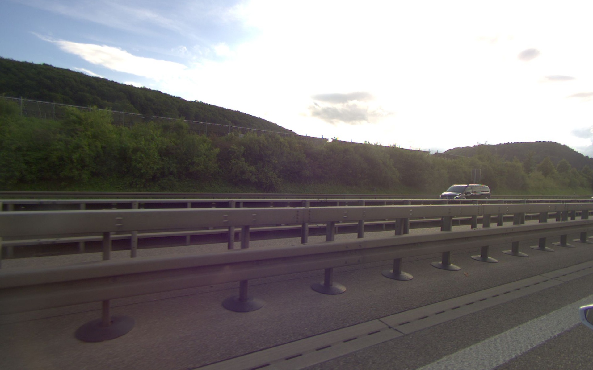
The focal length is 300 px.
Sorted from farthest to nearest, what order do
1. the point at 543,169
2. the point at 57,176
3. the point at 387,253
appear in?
the point at 543,169 > the point at 57,176 > the point at 387,253

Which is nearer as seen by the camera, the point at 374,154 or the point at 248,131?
the point at 248,131

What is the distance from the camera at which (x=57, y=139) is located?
66.2ft

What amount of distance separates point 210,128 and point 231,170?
1124 cm

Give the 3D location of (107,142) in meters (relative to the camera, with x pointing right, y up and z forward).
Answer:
(-13.99, 3.11, 22.20)

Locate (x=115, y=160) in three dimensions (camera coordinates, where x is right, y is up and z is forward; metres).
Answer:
(-13.79, 1.90, 22.80)

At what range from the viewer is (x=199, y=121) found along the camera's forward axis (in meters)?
33.3

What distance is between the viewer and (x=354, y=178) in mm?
34459

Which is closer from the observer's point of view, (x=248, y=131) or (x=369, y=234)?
(x=369, y=234)

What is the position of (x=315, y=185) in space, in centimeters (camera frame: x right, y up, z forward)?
(175, 16, 3107)

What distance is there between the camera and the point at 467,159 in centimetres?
5077

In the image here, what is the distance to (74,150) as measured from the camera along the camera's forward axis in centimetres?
2035

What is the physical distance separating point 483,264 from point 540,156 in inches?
3765

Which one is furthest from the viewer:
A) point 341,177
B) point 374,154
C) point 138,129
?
point 374,154

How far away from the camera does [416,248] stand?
15.3 feet

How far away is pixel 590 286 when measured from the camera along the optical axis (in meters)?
4.73

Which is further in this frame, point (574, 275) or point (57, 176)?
point (57, 176)

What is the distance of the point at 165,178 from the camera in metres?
23.5

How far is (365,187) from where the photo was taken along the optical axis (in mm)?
34781

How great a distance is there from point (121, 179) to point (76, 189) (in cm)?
277

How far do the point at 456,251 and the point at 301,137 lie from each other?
116ft

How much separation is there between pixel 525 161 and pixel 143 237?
86.0 meters

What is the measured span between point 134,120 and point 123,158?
9581 mm
